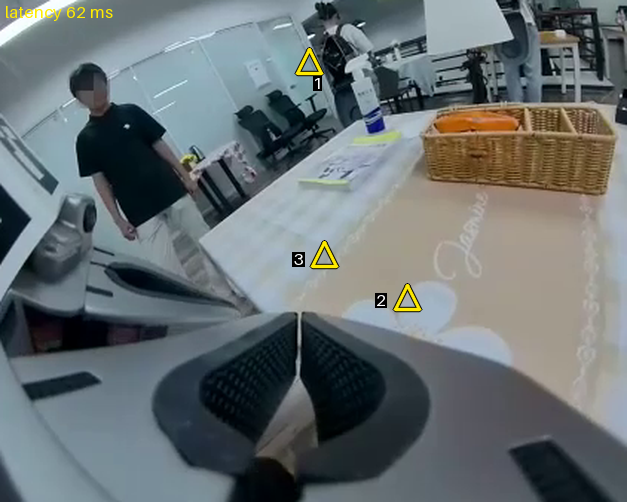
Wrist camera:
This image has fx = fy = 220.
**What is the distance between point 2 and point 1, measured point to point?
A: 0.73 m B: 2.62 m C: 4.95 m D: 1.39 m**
C

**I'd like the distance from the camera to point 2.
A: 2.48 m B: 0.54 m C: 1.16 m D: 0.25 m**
D

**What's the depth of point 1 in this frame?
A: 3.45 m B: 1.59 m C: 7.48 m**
A

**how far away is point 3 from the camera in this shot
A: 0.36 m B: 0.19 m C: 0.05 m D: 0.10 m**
A

